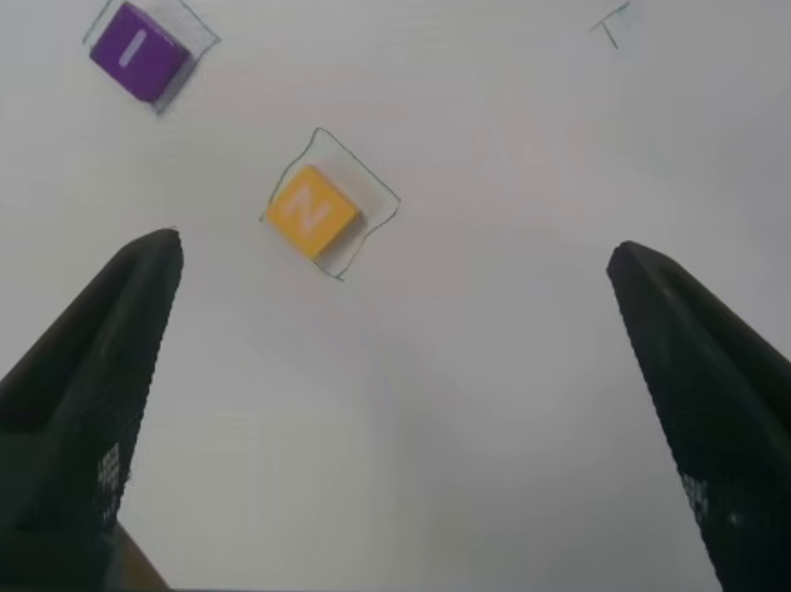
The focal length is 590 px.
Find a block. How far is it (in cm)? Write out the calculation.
Location: (314, 212)
Endpoints: (285, 187), (336, 239)
Size in the image = √((336 - 285)² + (239 - 187)²) = 73 px
Real size ≈ 3.2 cm
Depth = focal length × real size / size in the image = 590 × 3.2 / 73 = 25.9 cm
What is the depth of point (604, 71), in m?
0.243
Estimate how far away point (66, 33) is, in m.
0.269
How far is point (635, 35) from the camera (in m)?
0.239
